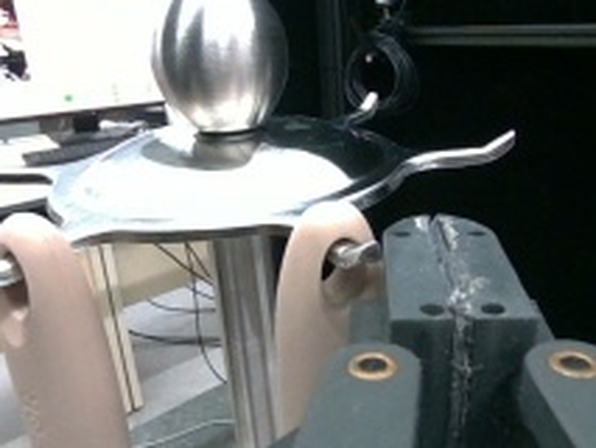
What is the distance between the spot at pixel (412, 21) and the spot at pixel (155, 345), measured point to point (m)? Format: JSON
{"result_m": 1.40}

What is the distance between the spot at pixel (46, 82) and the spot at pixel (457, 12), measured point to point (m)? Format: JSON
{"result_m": 1.15}

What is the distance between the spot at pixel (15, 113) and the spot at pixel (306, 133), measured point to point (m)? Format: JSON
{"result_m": 1.80}

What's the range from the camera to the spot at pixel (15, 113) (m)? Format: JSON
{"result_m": 1.76}

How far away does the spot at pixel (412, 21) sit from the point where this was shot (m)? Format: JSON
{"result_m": 1.33}

